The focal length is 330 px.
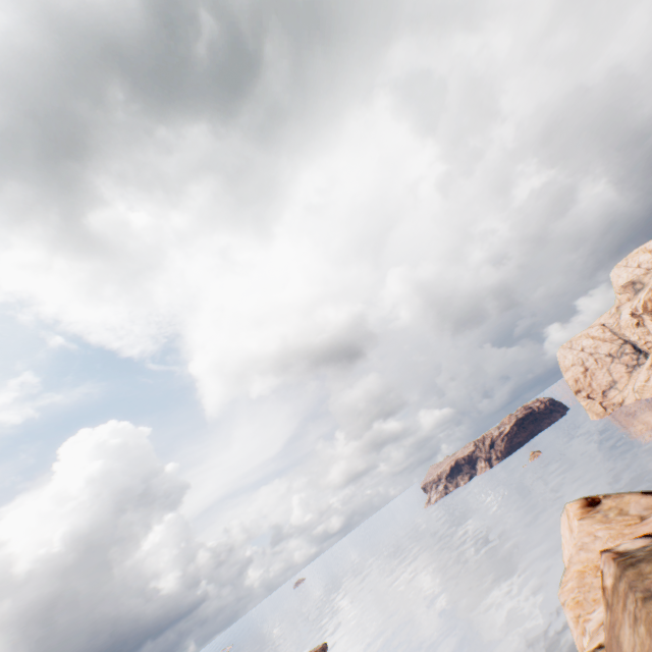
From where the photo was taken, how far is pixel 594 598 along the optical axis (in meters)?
13.3

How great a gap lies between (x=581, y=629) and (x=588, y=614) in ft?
2.01

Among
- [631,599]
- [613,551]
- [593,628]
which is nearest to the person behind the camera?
[631,599]

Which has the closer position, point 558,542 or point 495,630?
point 495,630

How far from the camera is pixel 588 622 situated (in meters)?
12.1

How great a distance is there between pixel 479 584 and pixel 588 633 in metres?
76.4

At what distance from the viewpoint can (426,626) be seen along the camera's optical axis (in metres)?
68.8

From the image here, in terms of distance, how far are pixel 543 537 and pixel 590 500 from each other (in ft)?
219

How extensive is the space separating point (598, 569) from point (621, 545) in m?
11.2

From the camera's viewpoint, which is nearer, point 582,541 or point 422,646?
point 582,541

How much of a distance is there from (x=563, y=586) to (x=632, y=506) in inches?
222

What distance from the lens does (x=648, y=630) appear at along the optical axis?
4.55 m

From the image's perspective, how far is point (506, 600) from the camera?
189 ft

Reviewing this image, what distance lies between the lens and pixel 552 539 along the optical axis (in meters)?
66.1

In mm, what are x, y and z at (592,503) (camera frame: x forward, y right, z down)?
(19656, 16063, 10719)

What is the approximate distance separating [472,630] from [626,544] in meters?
72.1

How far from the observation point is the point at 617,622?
209 inches

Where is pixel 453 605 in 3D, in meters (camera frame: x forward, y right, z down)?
(68.62, 26.91, 58.87)

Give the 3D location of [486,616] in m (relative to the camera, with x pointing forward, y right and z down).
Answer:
(57.38, 28.24, 51.19)

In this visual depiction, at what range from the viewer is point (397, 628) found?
76.9 meters

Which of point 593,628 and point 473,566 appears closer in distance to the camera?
point 593,628

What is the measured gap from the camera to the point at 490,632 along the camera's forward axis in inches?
2082

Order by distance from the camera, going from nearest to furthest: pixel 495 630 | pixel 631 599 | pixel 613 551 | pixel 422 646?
pixel 631 599 → pixel 613 551 → pixel 495 630 → pixel 422 646
